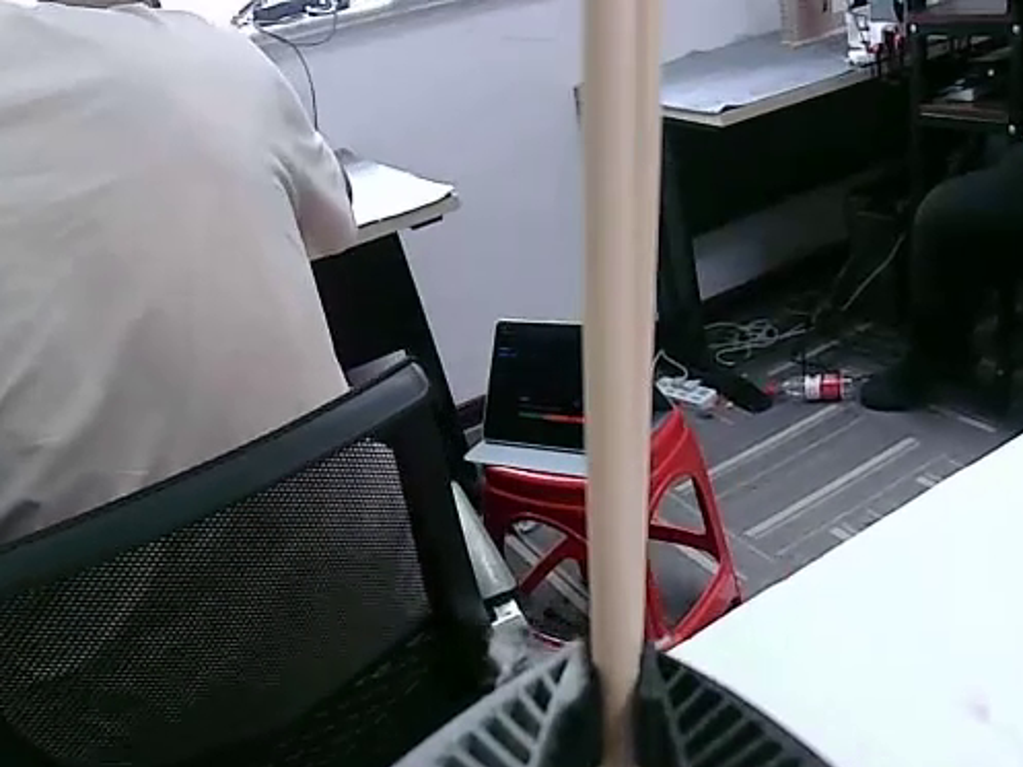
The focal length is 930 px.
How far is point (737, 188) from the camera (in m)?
2.208
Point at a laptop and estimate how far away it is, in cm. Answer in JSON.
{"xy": [538, 389], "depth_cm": 126.0}
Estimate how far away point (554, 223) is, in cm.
208.5
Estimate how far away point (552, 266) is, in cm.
212.7
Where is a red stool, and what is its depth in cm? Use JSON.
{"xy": [674, 453], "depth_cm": 138.1}
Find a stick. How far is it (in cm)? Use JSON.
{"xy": [620, 107], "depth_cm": 10.6}
